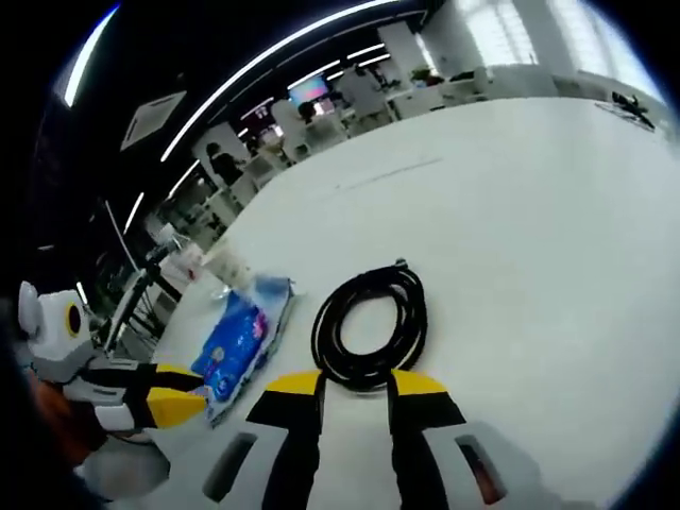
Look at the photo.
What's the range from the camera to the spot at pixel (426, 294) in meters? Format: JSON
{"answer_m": 0.198}
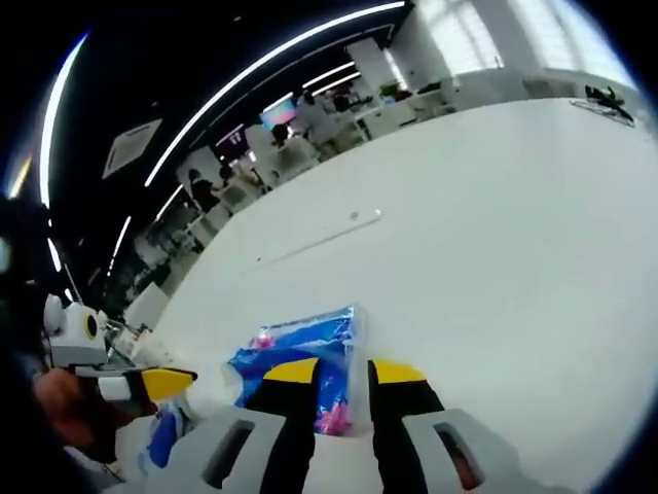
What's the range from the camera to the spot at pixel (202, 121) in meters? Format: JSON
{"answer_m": 3.343}
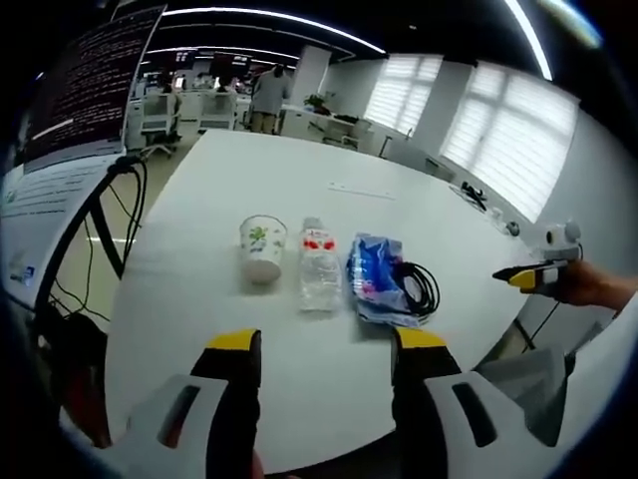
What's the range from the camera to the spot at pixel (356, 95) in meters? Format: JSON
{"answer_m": 4.598}
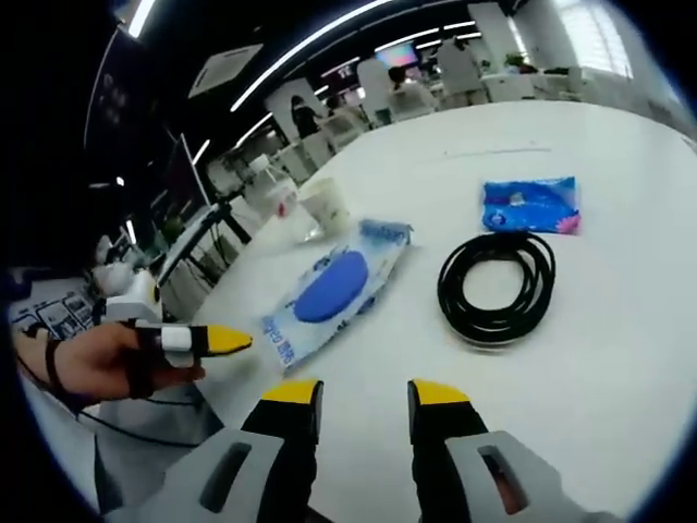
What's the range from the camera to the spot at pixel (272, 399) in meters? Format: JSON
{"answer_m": 0.077}
